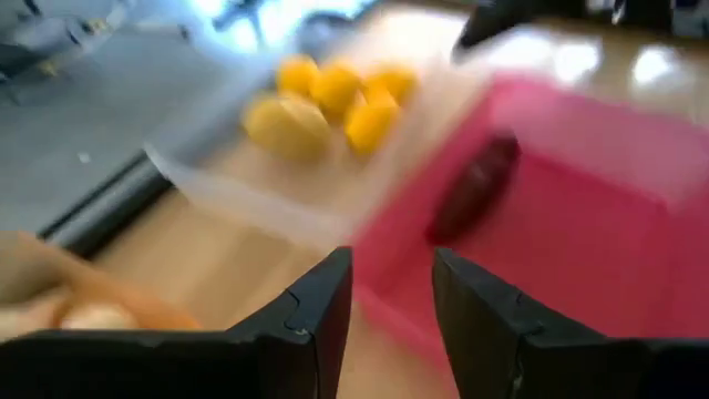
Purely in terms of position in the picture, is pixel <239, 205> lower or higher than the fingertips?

Higher.

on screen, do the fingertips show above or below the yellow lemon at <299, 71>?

Below.

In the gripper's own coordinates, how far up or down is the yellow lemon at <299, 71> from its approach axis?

Up by 57 mm.

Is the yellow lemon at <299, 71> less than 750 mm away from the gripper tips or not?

Yep.

